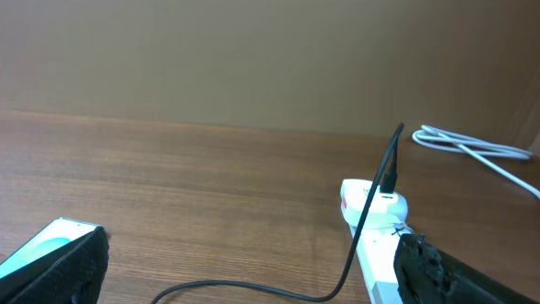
Query: How big is the sideways gap from the hand to the phone near (65, 229), and which way? Round it.
Result: Left: 8 in.
Query: How far forward of the tool tip is the phone near (65, 229), along the tool axis? Round it.
Result: 7 in.
